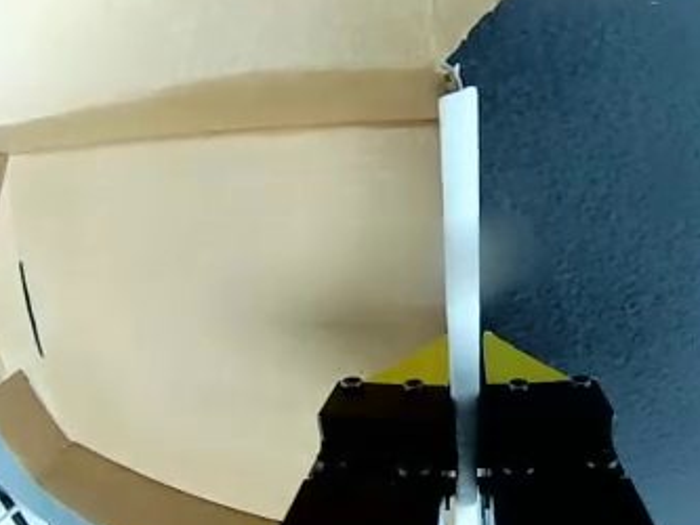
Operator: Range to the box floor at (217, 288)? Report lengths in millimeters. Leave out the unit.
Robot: 127
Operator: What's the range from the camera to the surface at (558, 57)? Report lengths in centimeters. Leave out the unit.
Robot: 9.0
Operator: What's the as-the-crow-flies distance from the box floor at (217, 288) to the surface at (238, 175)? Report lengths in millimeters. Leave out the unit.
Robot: 34
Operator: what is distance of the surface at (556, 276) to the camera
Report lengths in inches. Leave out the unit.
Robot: 4.0
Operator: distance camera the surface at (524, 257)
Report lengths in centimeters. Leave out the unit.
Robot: 10.3
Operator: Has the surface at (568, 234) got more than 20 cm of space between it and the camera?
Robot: No.
